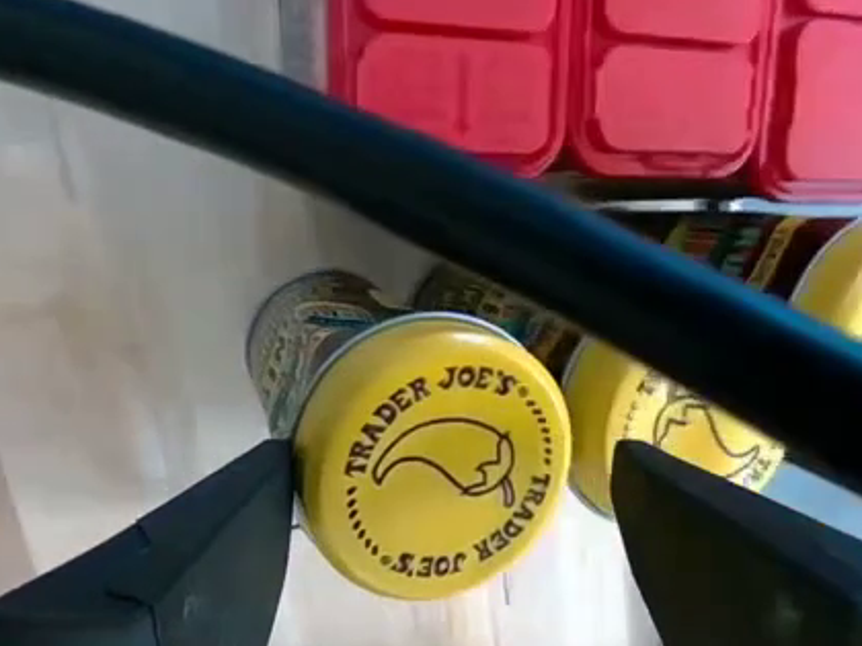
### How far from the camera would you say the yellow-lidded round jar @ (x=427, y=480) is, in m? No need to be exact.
0.11 meters

